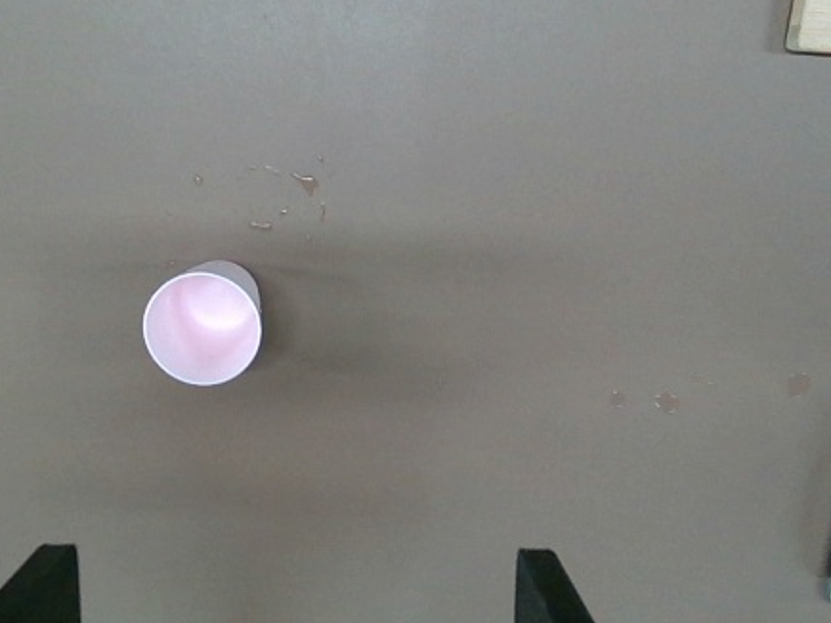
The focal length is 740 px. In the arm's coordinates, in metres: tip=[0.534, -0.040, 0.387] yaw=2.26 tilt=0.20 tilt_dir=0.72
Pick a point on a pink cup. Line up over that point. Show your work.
Pink cup: at (203, 316)
Where the gripper would land: (328, 217)
Offset right in the image ≈ -0.096 m
Offset up in the image ≈ -0.070 m
Image right, in the arm's axes = (cos(yaw), sin(yaw)) = (cos(2.26), sin(2.26)) = (-0.636, 0.772)
Image up, in the arm's axes = (-sin(yaw), cos(yaw)) = (-0.772, -0.636)
Move = offset right * image right + offset up * image up = -0.096 * (-0.636, 0.772) + (-0.070) * (-0.772, -0.636) = (0.115, -0.030) m
New position = tip + move = (0.534, -0.040) + (0.115, -0.030) = (0.649, -0.070) m
Distance to move = sqrt(0.115^2 + (-0.030)^2) = 0.119 m
Lined up already (within 0.02 m)? 0.119 >= 0.02, so no
